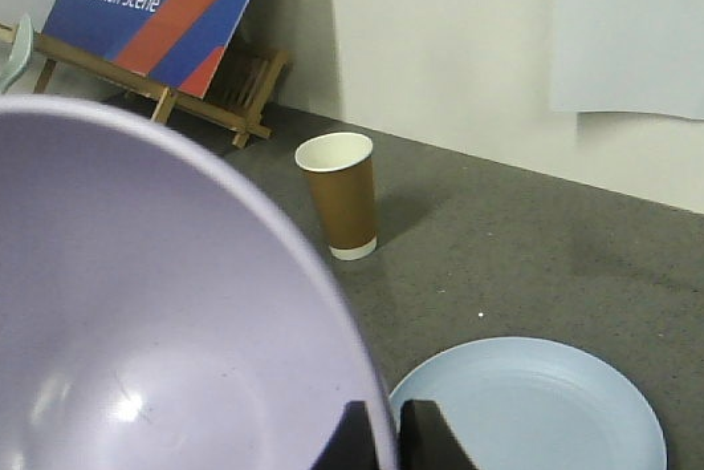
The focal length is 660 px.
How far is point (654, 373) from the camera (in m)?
0.573
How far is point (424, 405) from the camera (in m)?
0.114
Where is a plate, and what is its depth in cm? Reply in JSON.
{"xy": [554, 425], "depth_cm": 53.4}
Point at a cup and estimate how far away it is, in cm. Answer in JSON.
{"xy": [345, 162], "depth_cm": 76.2}
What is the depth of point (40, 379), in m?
0.158
